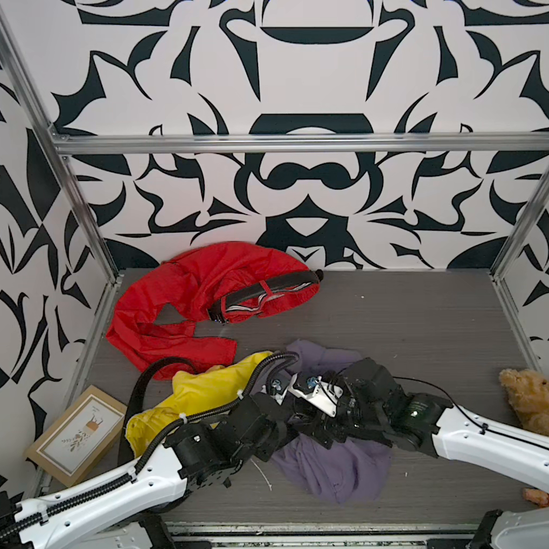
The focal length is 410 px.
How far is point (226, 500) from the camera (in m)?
0.825
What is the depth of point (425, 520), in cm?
80.6
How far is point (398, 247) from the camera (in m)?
1.211
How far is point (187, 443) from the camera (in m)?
0.546
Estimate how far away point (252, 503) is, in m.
0.828
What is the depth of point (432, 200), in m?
1.088
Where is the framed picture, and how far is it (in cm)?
(76, 438), 89.5 cm
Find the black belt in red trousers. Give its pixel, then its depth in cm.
(217, 312), 103.7 cm
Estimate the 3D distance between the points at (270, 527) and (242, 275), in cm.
58.5
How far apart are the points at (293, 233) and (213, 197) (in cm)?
24.2
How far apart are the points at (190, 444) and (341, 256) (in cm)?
82.3
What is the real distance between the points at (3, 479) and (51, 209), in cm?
59.9
